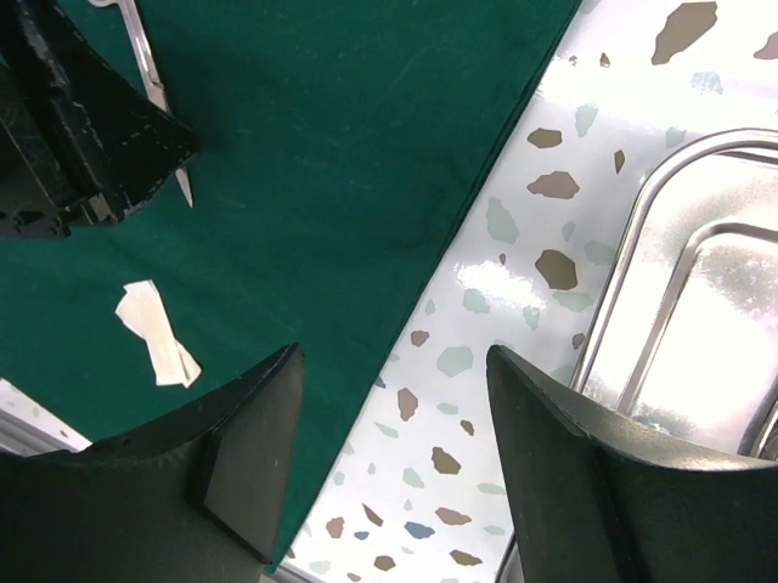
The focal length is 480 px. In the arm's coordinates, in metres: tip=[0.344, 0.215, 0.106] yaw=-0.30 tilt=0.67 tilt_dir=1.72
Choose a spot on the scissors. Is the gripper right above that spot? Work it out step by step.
Scissors: pixel (141, 39)
Spot straight below the gripper: (459, 285)
Error right in the image ≈ -0.170 m
Error up in the image ≈ 0.120 m
Image right, in the arm's axes = (cos(yaw), sin(yaw)) = (cos(-0.30), sin(-0.30)) = (0.955, -0.296)
Image up, in the arm's axes = (-sin(yaw), cos(yaw)) = (0.296, 0.955)
Move = error right × image right + error up × image up = -0.170 × (0.955, -0.296) + 0.120 × (0.296, 0.955) = (-0.127, 0.165) m
Goal = tip + move = (0.344, 0.215) + (-0.127, 0.165) = (0.217, 0.380) m
Length of the move = √((-0.127)² + 0.165²) = 0.208 m
Lined up (within 0.02 m)? 0.208 ≥ 0.02, so no
